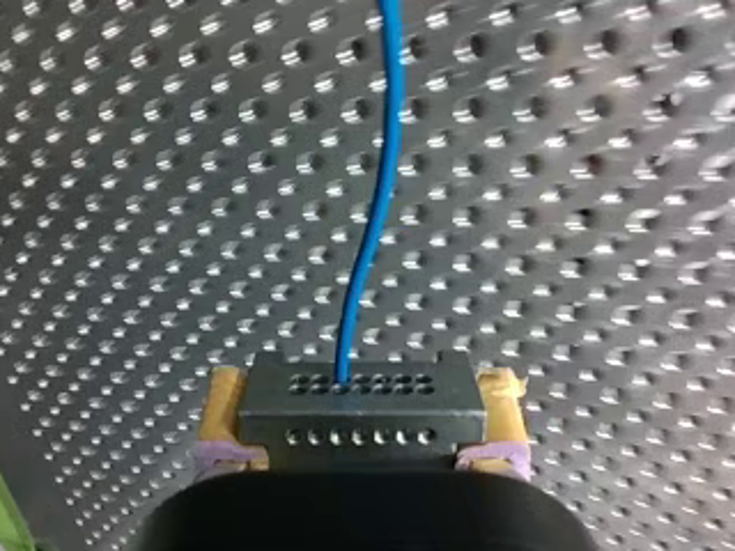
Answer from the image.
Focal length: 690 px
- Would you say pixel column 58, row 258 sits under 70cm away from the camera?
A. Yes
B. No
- A
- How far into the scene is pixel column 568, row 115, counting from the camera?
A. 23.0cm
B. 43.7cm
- A
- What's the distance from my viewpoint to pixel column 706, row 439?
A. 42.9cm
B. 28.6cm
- B
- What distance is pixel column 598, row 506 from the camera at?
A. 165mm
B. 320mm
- B
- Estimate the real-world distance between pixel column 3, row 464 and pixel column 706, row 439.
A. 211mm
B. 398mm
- B
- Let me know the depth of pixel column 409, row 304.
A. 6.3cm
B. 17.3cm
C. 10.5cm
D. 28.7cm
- D
